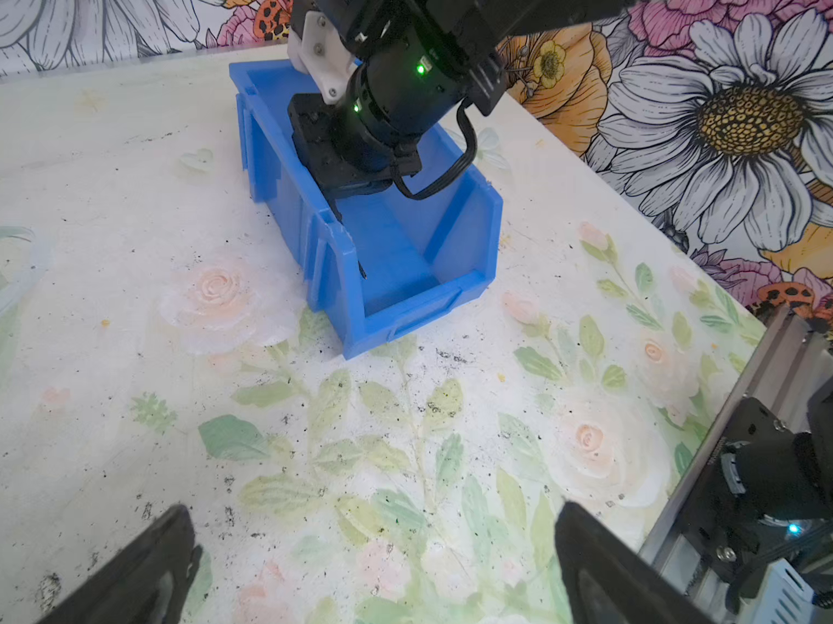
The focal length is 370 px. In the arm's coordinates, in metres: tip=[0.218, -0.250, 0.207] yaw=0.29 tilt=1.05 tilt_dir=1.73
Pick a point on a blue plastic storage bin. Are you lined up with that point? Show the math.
Blue plastic storage bin: pixel (425, 245)
Going straight down, the gripper lands at: (314, 558)
Error right in the image: about 0.092 m
Error up in the image: about 0.264 m
Image right, in the arm's axes = (cos(yaw), sin(yaw)) = (cos(0.29), sin(0.29)) = (0.958, 0.286)
Image up, in the arm's axes = (-sin(yaw), cos(yaw)) = (-0.286, 0.958)
Move = error right * image right + error up * image up = 0.092 * (0.958, 0.286) + 0.264 * (-0.286, 0.958) = (0.013, 0.279) m
Goal = tip + move = (0.218, -0.250) + (0.013, 0.279) = (0.231, 0.029) m
Distance to move = sqrt(0.013^2 + 0.279^2) = 0.279 m
Lined up (within 0.02 m)? 0.279 >= 0.02, so no
